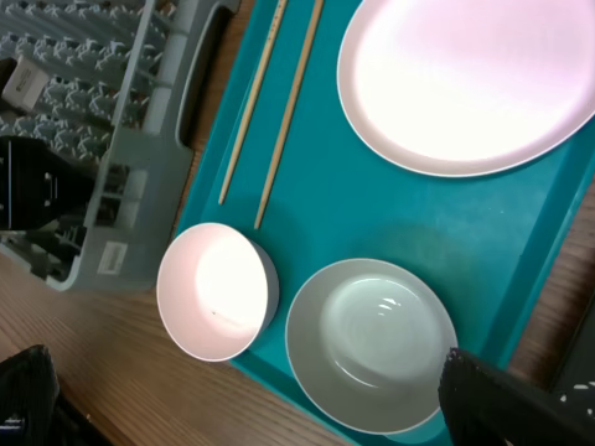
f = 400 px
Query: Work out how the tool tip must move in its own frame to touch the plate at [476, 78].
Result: right 17.4 centimetres / up 4.4 centimetres / forward 25.1 centimetres
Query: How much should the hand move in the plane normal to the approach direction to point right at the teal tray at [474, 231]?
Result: right 16.7 centimetres / down 5.8 centimetres
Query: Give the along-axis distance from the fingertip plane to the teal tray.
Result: 19.5 centimetres
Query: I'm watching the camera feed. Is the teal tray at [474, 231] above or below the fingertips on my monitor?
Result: above
